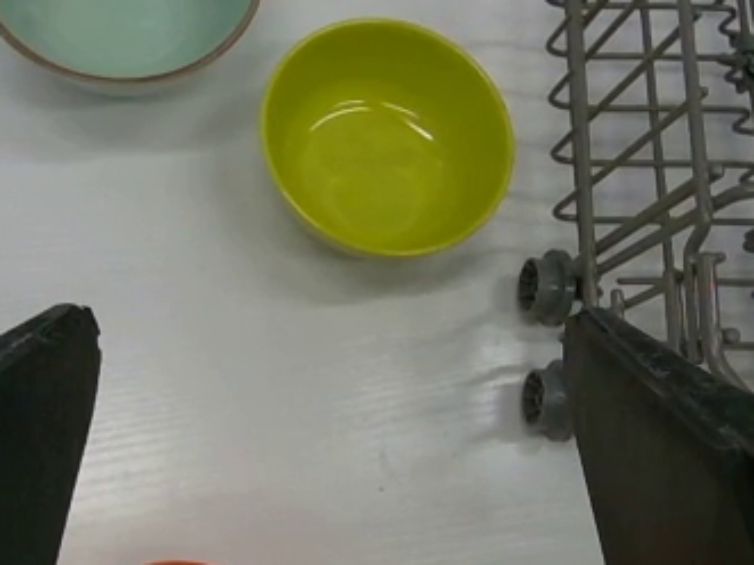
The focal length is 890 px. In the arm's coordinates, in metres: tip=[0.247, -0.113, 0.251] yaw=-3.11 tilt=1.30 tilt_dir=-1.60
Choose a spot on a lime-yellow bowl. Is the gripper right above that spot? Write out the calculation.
Lime-yellow bowl: at (386, 124)
Going straight down, the gripper lands at: (231, 490)
Offset right in the image ≈ 0.064 m
Offset up in the image ≈ 0.172 m
Image right, in the arm's axes = (cos(yaw), sin(yaw)) = (cos(-3.11), sin(-3.11)) = (-1.000, -0.032)
Image up, in the arm's axes = (-sin(yaw), cos(yaw)) = (0.032, -1.000)
Move = offset right * image right + offset up * image up = 0.064 * (-1.000, -0.032) + 0.172 * (0.032, -1.000) = (-0.058, -0.174) m
Goal = tip + move = (0.247, -0.113) + (-0.058, -0.174) = (0.189, -0.287) m
Distance to move = sqrt((-0.058)^2 + (-0.174)^2) = 0.183 m
Lined up (within 0.02 m)? 0.183 >= 0.02, so no
